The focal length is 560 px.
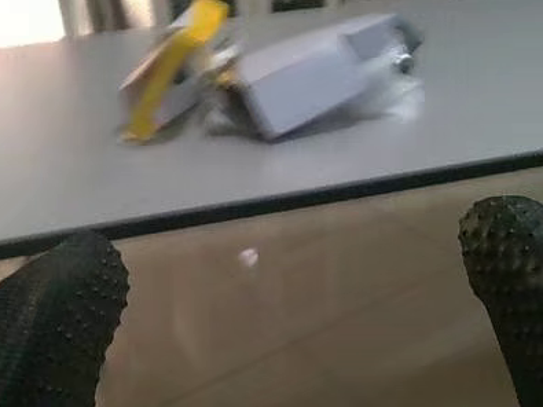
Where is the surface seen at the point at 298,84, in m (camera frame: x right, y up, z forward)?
(0.024, 0.102, 0.486)

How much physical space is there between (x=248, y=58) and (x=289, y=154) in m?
0.119

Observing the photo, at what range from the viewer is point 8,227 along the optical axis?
39.5cm

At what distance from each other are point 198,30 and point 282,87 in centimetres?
11.0

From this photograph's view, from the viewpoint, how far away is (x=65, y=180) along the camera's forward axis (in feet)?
1.482

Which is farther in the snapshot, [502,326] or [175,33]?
[175,33]

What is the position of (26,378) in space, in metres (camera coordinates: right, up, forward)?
(-0.028, -0.020, 0.063)

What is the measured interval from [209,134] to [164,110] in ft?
0.152

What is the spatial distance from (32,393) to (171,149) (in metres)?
0.437

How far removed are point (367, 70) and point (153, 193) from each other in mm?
223

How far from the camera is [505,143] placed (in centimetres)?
46.2

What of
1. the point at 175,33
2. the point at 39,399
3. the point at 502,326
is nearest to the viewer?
the point at 39,399

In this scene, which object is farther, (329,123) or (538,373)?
(329,123)

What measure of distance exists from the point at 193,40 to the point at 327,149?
0.147 m

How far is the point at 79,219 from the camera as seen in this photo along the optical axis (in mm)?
399

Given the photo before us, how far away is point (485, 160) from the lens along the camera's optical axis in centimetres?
43.8

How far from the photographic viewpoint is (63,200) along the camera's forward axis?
1.392ft

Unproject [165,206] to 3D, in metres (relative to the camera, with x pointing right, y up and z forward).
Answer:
(-0.077, -0.003, 0.406)

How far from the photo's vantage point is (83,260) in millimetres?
84

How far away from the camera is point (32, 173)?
0.468 metres

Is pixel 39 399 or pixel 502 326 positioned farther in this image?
pixel 502 326

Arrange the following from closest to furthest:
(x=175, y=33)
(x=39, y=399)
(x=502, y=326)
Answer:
1. (x=39, y=399)
2. (x=502, y=326)
3. (x=175, y=33)

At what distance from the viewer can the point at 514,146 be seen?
456mm
